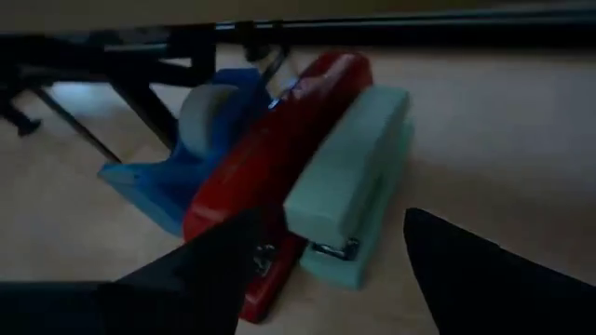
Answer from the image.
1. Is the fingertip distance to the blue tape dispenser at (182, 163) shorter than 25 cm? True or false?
True.
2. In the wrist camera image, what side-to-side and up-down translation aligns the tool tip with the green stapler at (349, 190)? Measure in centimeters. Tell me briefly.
About 1.1 cm to the right and 0.3 cm up.
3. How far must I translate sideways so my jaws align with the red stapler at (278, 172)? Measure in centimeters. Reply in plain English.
2.0 cm to the left to line up with the red stapler at (278, 172).
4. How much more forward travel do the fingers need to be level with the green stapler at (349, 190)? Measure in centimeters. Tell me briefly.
1.9 cm along the approach axis.
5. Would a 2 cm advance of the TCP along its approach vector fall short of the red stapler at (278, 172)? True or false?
True.
